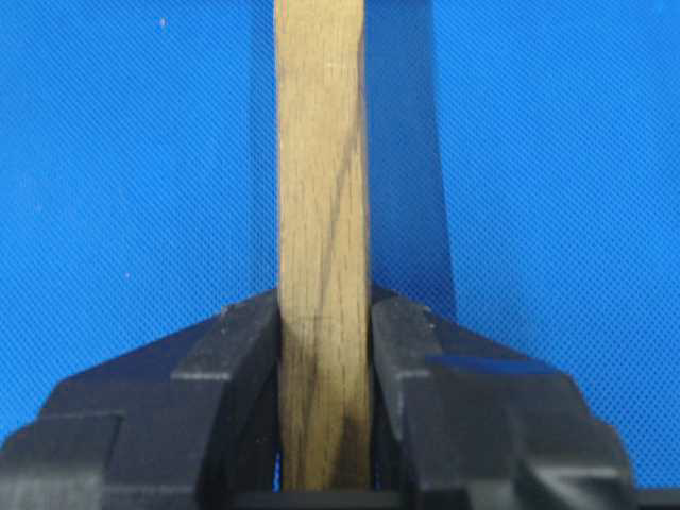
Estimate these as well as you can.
the surface at (167, 179) to the surface at (594, 21) straight line: 10.3 cm
the surface at (421, 166) compared to the handle located at (321, 211), nearer: the handle located at (321, 211)
viewer distance to the surface at (623, 177): 14.9 cm
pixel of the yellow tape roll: no yellow tape roll in this image
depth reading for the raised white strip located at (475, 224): not found
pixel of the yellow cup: not in view
